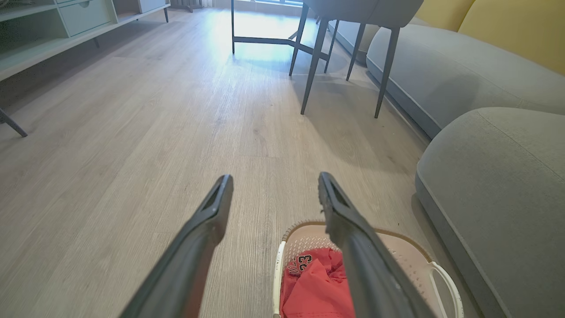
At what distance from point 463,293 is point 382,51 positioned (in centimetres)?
133.5

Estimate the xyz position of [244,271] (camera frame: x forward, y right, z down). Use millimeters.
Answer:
(495, -85, 281)

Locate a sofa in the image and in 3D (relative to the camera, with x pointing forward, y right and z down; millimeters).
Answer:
(446, 66), at (886, 698, -358)

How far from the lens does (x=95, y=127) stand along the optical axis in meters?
0.834

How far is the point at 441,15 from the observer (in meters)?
1.595

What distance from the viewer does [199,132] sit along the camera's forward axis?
86.8 cm

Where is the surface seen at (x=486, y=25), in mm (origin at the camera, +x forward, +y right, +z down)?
(1315, 1329, -808)

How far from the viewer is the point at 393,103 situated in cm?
124.5

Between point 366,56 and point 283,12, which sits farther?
point 283,12

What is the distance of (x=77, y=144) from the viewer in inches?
29.82

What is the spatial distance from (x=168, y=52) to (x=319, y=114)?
3.818 feet

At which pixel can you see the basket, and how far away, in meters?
(410, 254), 0.435 meters

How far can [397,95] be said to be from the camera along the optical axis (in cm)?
117.6

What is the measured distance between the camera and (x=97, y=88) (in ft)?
3.425

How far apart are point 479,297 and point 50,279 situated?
3.058ft

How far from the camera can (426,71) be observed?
38.78 inches

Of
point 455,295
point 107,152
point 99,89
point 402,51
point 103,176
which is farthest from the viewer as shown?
point 402,51

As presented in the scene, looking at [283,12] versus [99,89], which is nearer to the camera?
[99,89]

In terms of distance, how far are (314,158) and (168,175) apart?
51.2 cm
